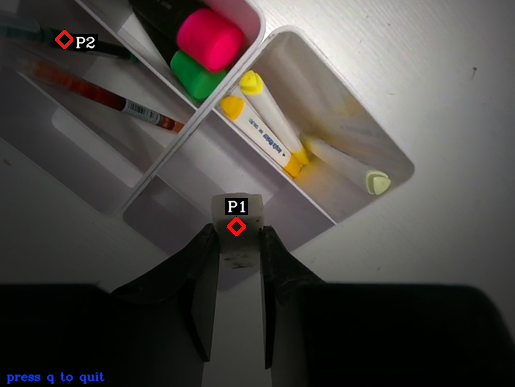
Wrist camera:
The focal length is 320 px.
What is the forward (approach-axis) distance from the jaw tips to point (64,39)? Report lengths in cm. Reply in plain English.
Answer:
Looks like 9.3 centimeters.
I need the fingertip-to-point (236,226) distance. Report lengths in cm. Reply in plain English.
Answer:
1.3 centimeters in a straight line.
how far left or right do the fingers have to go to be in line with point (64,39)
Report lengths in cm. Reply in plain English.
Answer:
For point (64,39): 9.8 centimeters to the left.
